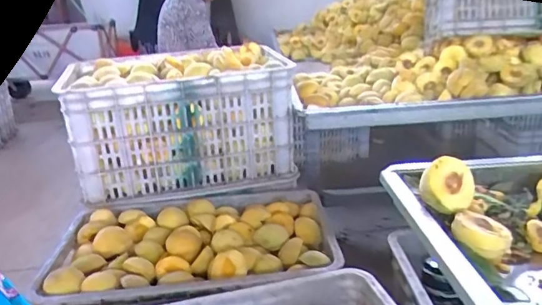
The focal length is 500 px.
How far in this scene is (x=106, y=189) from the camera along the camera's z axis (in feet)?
3.692

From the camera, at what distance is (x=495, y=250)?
0.563 m

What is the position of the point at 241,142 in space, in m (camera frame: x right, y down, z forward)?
(-0.069, -0.024, 1.177)

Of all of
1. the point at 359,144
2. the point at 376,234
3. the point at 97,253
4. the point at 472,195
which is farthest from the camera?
the point at 359,144

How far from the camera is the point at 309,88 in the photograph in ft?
4.445

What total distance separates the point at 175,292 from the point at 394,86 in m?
0.783

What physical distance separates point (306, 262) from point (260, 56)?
0.648 meters

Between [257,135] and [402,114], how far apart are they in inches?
13.36

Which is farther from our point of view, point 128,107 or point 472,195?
point 128,107

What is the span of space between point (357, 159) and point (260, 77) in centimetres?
112.2

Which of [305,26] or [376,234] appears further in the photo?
[305,26]

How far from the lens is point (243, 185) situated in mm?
1187

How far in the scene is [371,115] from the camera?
1166mm

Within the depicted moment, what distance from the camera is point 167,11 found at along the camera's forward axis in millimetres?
2301

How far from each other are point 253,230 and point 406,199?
1.362 feet

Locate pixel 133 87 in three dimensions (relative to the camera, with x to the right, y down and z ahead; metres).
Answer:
(-0.293, -0.138, 1.060)

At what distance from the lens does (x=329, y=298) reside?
2.624 feet

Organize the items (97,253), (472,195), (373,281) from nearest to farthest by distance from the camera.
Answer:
(472,195) → (373,281) → (97,253)

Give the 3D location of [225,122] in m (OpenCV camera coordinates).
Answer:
(-0.105, -0.070, 1.151)

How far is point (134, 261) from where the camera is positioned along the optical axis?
0.886 m

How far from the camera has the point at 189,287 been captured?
80.6 cm

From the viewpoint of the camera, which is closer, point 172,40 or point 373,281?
point 373,281

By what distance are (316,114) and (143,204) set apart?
45.0cm
